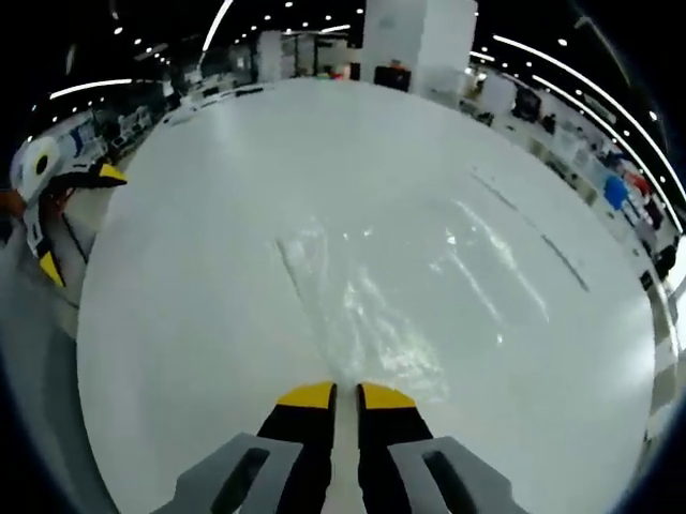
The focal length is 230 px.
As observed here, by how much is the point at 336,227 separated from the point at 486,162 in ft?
1.239

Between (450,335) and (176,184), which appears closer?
(450,335)

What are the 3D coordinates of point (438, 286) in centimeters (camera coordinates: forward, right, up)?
(16.9, 7.6, -1.1)

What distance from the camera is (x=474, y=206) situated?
0.798 ft

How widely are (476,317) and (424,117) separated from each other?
2.004 feet

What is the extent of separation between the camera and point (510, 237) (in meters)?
0.217

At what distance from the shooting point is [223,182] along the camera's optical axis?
0.241 metres

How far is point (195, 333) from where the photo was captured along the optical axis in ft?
0.436

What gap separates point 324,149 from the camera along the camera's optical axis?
29.9 cm

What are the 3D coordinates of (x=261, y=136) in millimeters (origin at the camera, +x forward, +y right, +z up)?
(336, -148, 245)

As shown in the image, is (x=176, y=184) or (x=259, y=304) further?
(x=176, y=184)

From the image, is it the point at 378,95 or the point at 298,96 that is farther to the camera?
the point at 378,95

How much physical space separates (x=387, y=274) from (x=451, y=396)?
0.335ft

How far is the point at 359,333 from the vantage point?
0.144 m

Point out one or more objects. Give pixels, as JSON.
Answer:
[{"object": "clear crinkled plastic resealable bag", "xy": [370, 311]}]

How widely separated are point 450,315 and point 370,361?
2.80 inches

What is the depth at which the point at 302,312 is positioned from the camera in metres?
0.151

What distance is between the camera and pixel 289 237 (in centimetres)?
19.0
